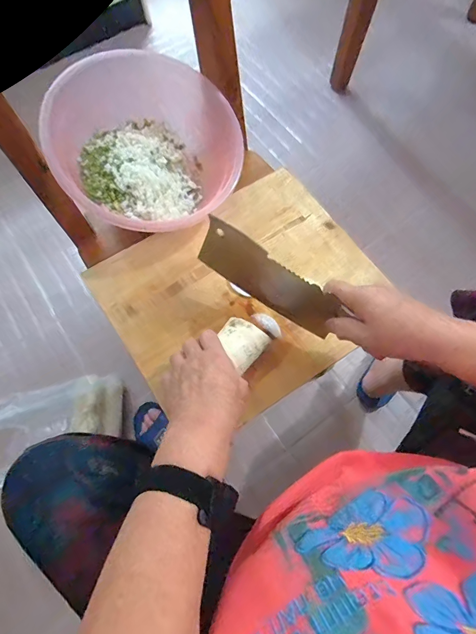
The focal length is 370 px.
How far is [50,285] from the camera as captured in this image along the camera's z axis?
1.013 meters

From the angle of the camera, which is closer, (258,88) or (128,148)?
(128,148)

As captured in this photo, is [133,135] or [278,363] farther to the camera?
[133,135]

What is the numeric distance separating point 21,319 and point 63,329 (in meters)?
0.118

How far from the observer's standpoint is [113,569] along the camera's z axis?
25.1 cm

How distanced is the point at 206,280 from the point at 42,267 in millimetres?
711

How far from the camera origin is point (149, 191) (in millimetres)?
529

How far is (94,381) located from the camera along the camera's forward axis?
85.9 cm

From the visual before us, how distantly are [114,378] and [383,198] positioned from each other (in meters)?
0.965

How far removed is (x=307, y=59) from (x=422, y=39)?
0.563 metres

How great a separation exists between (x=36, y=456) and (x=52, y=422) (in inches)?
14.09

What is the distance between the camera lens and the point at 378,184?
3.826 ft

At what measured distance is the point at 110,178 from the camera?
52.7 cm

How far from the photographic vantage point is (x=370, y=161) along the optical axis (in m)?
1.187

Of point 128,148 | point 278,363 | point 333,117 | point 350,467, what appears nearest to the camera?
point 350,467

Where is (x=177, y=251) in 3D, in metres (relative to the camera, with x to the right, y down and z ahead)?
(-0.091, -0.099, 0.552)

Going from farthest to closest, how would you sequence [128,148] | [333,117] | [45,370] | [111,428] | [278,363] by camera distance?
[333,117] > [45,370] > [111,428] > [128,148] > [278,363]

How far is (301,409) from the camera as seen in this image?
0.920 meters

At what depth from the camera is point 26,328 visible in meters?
0.984

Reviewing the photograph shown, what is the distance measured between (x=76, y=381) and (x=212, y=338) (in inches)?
21.39

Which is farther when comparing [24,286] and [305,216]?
[24,286]

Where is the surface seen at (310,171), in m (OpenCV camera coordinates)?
(0.234, -0.469, 1.182)

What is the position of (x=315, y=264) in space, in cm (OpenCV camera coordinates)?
(11.3, -7.8, 54.0)
